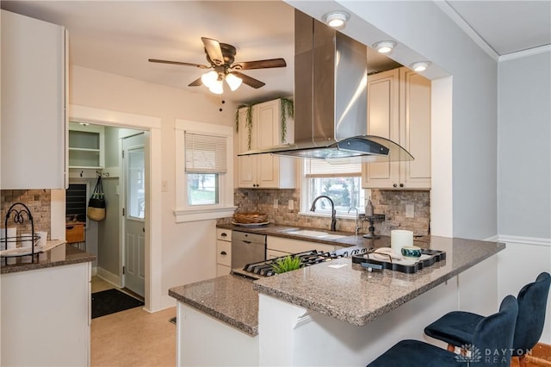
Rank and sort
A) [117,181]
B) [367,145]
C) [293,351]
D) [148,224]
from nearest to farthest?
[293,351]
[367,145]
[148,224]
[117,181]

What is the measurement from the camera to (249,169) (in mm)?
4375

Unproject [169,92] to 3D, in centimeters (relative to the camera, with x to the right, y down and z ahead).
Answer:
(-124, -106, 381)

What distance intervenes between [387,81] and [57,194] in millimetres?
3021

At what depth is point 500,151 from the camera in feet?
9.81

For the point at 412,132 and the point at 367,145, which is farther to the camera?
the point at 412,132

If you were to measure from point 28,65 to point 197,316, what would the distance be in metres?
1.88

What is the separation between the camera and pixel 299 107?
83.3 inches

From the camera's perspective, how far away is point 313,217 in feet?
13.0

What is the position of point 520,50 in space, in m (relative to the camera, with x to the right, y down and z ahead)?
(2.10, -1.14, 2.81)

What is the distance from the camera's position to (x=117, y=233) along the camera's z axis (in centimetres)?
472

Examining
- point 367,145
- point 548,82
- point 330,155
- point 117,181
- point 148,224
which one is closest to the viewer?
point 367,145

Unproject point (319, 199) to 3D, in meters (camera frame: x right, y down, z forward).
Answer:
(0.55, 0.20, 4.03)

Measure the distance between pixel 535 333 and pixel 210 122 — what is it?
12.0 ft

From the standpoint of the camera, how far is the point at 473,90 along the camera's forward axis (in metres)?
2.58

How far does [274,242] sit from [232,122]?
5.95 feet

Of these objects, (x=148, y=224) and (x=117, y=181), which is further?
(x=117, y=181)

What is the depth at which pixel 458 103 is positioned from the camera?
7.83 ft

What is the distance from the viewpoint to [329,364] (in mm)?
1315

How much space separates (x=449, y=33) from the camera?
7.27 feet

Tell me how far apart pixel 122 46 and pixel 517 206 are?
365 cm

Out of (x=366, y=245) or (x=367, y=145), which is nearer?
(x=367, y=145)

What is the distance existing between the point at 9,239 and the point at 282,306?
217 cm
